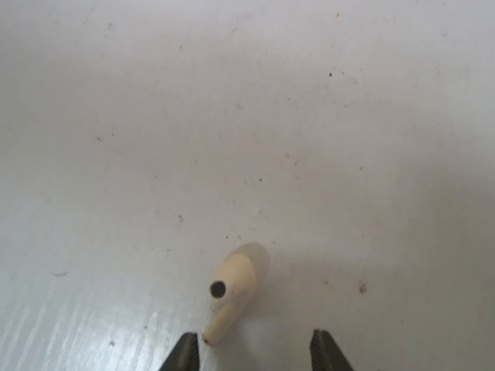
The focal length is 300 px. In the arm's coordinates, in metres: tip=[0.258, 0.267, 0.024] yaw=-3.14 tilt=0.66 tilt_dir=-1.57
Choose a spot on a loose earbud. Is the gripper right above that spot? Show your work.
Loose earbud: pixel (232, 290)
Going straight down, the gripper lands at: (252, 334)
Error right in the picture ≈ -0.008 m
Error up in the picture ≈ 0.015 m
Picture right, in the arm's axes = (cos(yaw), sin(yaw)) = (cos(-3.14), sin(-3.14)) = (-1.000, -0.002)
Picture up, in the arm's axes = (-sin(yaw), cos(yaw)) = (0.002, -1.000)
Move = error right × picture right + error up × picture up = -0.008 × (-1.000, -0.002) + 0.015 × (0.002, -1.000) = (0.008, -0.015) m
New position = tip + move = (0.258, 0.267) + (0.008, -0.015) = (0.266, 0.252) m
Distance to move = √(0.008² + (-0.015)²) = 0.017 m
Lined up (within 0.02 m)? 0.017 < 0.02, so yes
